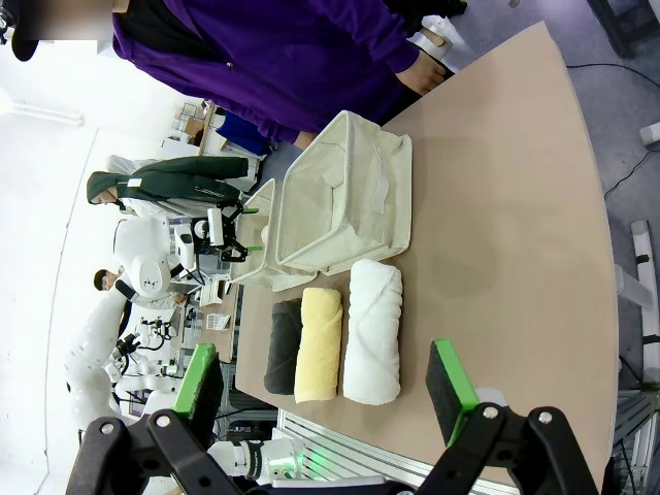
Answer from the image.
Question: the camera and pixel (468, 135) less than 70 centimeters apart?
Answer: yes

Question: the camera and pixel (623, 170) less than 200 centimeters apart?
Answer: yes

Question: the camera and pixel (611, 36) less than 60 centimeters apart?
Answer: no

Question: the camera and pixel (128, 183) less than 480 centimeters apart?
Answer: yes

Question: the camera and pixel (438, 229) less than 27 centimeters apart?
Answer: no

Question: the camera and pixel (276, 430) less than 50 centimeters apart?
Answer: no

